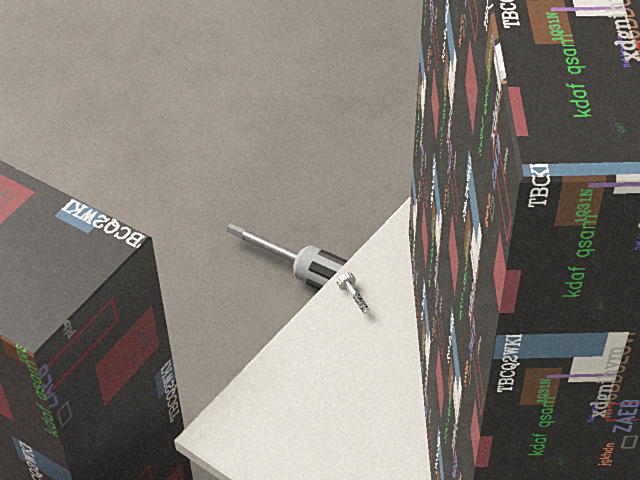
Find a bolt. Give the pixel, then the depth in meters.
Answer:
[348, 285], 0.470 meters

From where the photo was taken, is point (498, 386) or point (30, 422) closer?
point (498, 386)

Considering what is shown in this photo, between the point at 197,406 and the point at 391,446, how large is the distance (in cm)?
18.0

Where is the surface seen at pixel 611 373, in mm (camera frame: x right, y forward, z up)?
(64, 272, -29)

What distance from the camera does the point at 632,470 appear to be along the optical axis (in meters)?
0.303

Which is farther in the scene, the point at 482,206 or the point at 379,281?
the point at 379,281

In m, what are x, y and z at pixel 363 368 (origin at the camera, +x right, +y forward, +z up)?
(0.016, 0.451, -0.047)

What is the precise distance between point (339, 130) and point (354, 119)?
0.013 metres

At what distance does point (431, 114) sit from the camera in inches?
15.27

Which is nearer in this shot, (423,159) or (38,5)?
(423,159)

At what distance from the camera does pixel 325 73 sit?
74.5 cm

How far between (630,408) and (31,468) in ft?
0.888

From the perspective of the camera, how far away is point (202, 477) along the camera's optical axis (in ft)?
1.846

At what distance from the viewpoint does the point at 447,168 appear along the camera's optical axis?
1.134 ft

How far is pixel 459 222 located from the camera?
0.320m

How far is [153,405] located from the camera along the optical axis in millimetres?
492

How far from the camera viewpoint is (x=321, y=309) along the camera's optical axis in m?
0.469

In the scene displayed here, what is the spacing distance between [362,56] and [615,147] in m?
0.533
